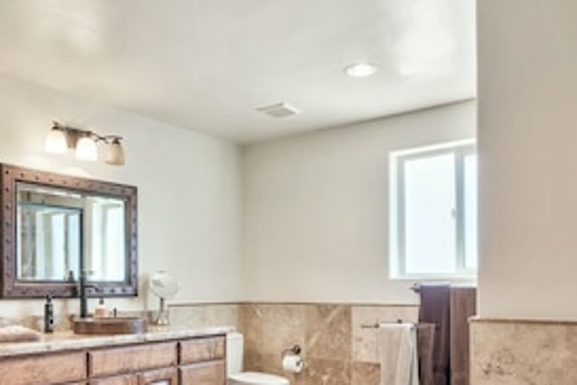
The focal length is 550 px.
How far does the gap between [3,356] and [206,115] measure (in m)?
2.26

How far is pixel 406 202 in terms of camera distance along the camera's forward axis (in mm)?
4082

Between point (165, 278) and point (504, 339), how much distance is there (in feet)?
7.55

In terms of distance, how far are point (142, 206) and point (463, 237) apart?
2190mm

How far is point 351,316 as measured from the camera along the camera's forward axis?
4052mm

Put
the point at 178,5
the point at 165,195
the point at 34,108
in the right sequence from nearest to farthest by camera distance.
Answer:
the point at 178,5 → the point at 34,108 → the point at 165,195

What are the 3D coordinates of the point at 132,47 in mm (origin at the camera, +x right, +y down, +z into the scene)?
(-803, -703, 2888)

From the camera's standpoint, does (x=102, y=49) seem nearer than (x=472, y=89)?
Yes

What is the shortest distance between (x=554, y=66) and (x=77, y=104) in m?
2.63

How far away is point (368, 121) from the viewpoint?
4274 mm

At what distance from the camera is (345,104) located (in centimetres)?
390

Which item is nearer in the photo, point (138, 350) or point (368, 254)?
point (138, 350)

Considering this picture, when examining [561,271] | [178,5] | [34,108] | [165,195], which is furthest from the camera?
[165,195]

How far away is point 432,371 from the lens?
3.48 m

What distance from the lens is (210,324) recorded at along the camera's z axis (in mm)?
4220

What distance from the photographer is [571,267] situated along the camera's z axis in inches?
83.7

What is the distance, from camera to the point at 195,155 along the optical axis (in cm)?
439

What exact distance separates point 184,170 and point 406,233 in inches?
67.4

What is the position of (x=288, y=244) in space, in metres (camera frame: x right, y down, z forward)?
(-0.02, 0.44, 4.48)

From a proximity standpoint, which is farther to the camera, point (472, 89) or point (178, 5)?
point (472, 89)

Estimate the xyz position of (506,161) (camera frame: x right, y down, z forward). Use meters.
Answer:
(0.82, -0.09, 2.30)

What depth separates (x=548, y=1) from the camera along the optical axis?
7.65ft

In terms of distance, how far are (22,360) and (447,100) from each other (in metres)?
3.03
